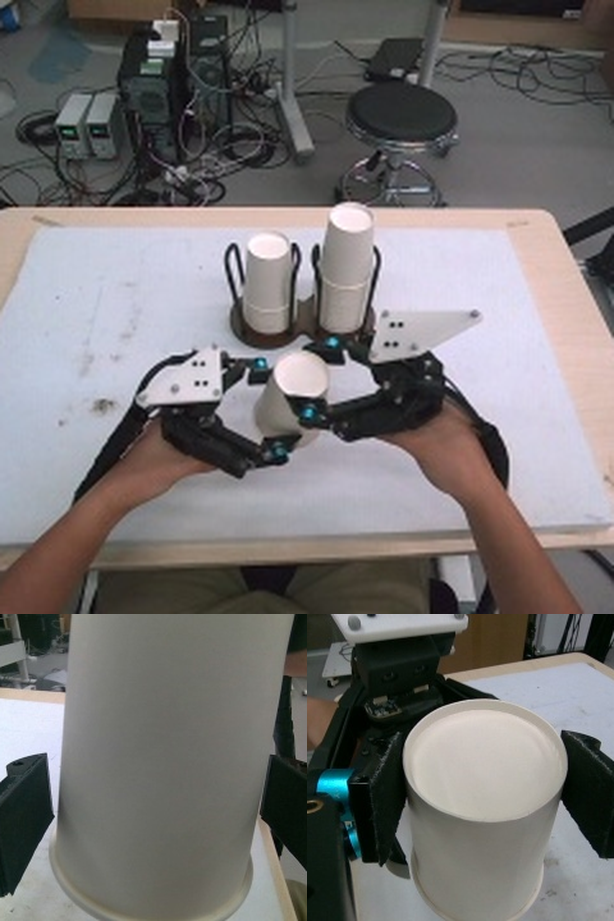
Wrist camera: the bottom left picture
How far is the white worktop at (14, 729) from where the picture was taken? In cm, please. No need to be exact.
Estimated at 40cm.
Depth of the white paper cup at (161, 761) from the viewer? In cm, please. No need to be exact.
Estimated at 7cm.
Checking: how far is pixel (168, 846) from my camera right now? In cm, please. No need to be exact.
Roughly 8cm.
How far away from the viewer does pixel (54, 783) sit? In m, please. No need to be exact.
Roughly 0.30m from the viewpoint.
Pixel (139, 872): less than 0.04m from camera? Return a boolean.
false
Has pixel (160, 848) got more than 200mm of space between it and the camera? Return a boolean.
false
